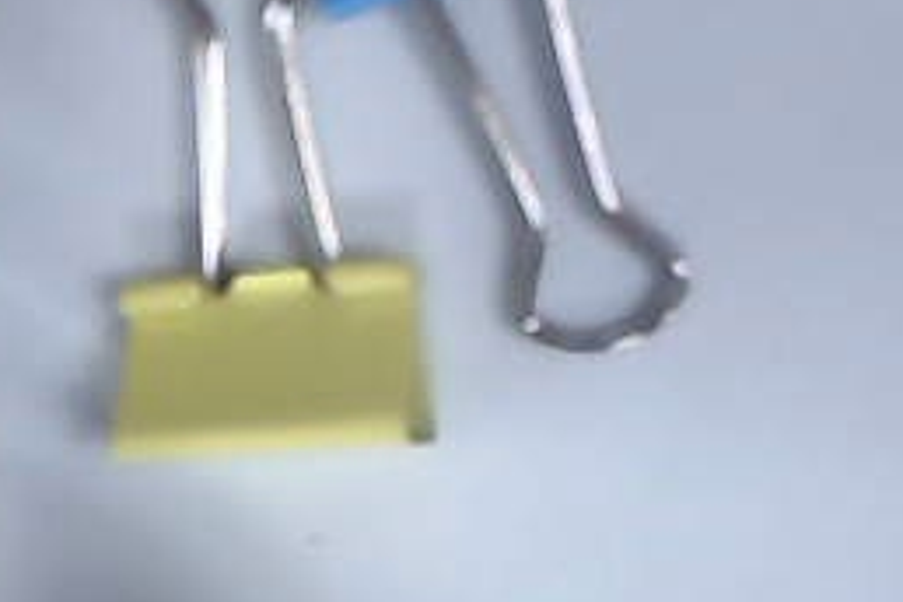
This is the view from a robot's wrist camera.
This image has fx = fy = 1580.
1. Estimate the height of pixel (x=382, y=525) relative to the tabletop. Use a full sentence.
Pixel (x=382, y=525) is 0.0 cm above the tabletop.
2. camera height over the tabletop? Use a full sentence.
The lens's height over the tabletop is 12.8 cm.
